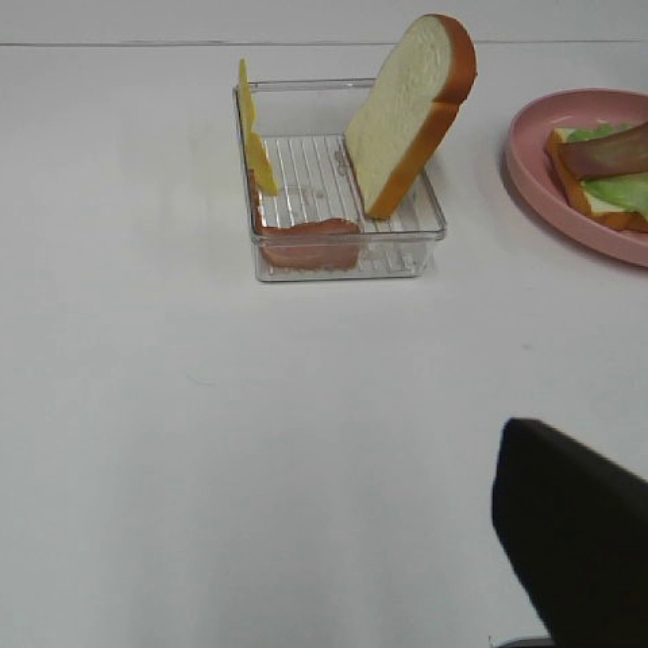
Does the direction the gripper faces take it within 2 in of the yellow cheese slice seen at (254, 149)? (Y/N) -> Y.
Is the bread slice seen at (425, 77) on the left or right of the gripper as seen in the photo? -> Right.
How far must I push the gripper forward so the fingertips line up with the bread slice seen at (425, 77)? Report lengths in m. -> 0.384 m.
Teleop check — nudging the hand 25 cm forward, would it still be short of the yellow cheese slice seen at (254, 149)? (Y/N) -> Y.
